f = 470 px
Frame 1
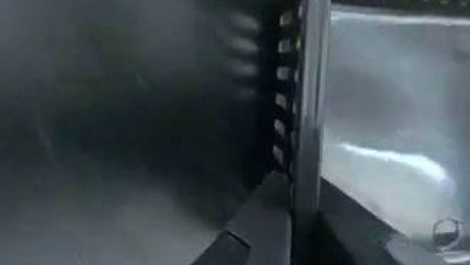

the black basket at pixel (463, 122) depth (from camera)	16.8 centimeters
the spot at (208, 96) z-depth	14.3 centimeters
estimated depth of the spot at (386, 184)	16.3 centimeters
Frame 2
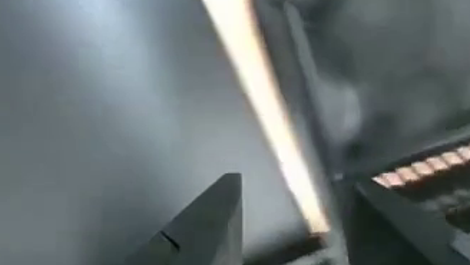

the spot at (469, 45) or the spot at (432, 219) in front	the spot at (432, 219)
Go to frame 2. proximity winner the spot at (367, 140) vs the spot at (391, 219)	the spot at (391, 219)
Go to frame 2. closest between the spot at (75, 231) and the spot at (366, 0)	the spot at (366, 0)
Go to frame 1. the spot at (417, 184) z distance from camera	16.6 centimeters
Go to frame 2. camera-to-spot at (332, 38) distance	24.1 centimeters
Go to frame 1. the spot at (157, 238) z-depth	14.7 centimeters
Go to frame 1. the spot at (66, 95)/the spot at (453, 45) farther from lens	the spot at (453, 45)
